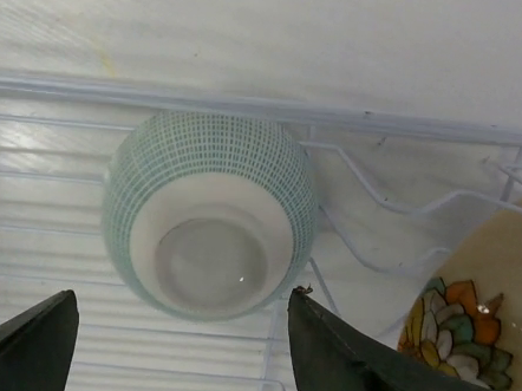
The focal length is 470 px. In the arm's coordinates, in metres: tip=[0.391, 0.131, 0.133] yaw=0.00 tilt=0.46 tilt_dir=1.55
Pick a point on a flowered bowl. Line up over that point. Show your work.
Flowered bowl: pixel (485, 324)
Going straight down, the gripper lands at: (183, 246)
Gap right in the picture: about 0.120 m
Gap up in the picture: about -0.026 m
Picture right, in the arm's axes = (cos(yaw), sin(yaw)) = (cos(0.00), sin(0.00)) = (1.000, 0.000)
Picture up, in the arm's axes = (-sin(yaw), cos(yaw)) = (0.000, 1.000)
Move = gap right * picture right + gap up * picture up = 0.120 * (1.000, 0.000) + (-0.026) * (0.000, 1.000) = (0.120, -0.026) m
Goal = tip + move = (0.391, 0.131) + (0.120, -0.026) = (0.511, 0.105) m
Length of the move = sqrt(0.120^2 + (-0.026)^2) = 0.123 m
Lined up before moving (within 0.02 m)? 0.123 >= 0.02, so no
